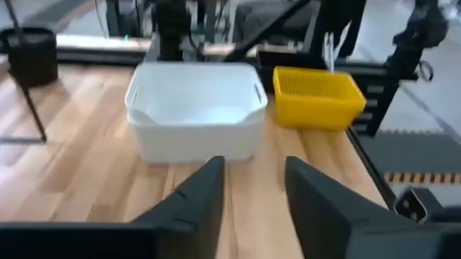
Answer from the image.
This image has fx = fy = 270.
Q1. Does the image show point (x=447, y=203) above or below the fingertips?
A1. below

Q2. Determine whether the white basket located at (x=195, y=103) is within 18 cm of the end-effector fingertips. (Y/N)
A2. N

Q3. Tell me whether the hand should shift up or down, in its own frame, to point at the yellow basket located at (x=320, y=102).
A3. down

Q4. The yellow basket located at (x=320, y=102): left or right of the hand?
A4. right

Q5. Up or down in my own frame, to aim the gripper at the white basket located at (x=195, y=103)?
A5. down

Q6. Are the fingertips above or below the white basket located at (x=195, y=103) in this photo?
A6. below

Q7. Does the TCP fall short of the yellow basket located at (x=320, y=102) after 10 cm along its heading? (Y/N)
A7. Y

